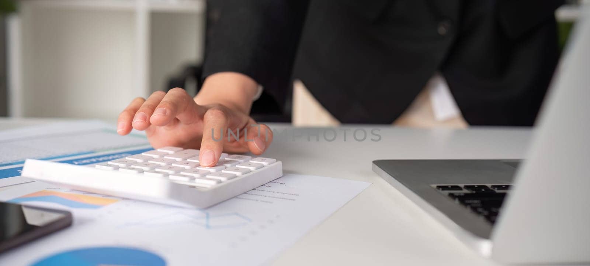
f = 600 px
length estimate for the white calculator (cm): 17.9
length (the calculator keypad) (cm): 13.4
